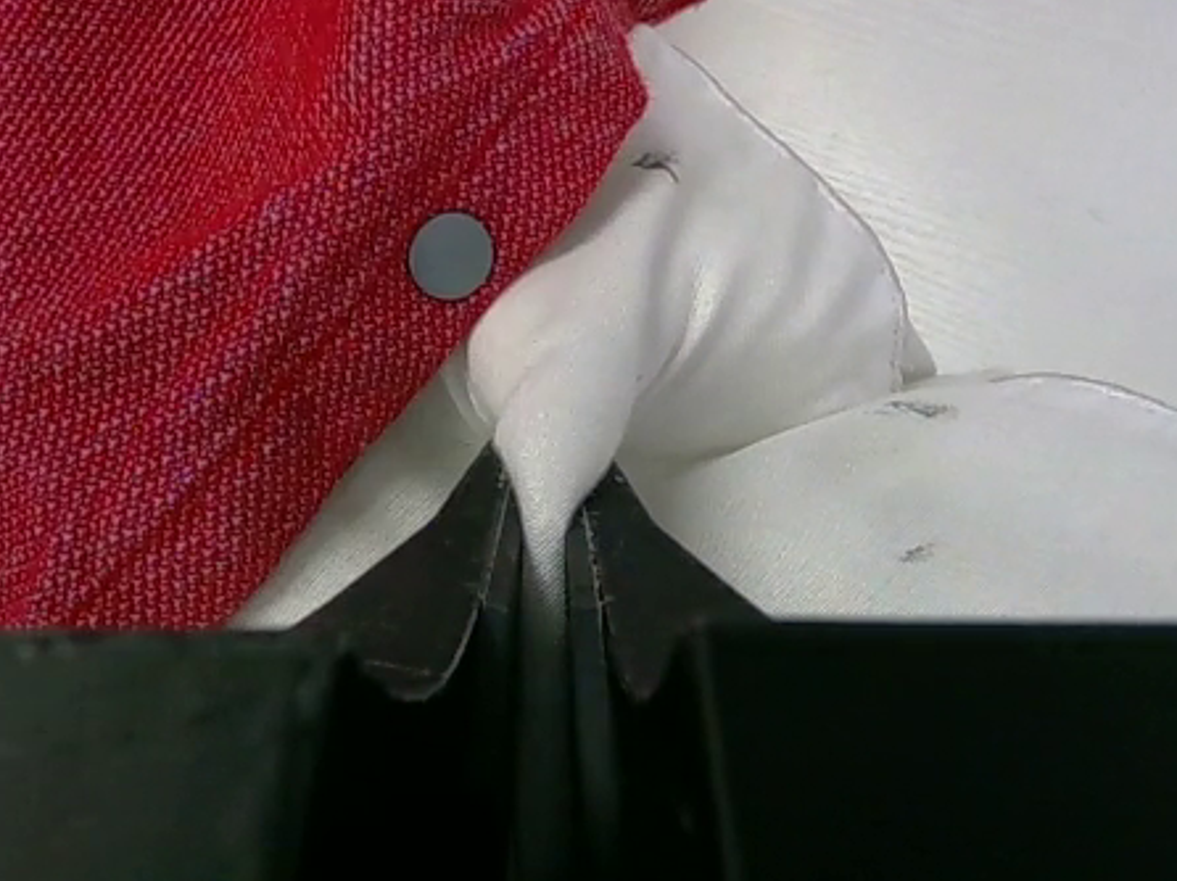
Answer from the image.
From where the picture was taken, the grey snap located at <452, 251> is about 14.1 centimetres away.
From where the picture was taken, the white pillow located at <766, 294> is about 15.5 centimetres away.
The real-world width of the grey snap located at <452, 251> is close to 1.1 centimetres.
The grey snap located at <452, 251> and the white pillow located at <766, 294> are 4.8 centimetres apart.
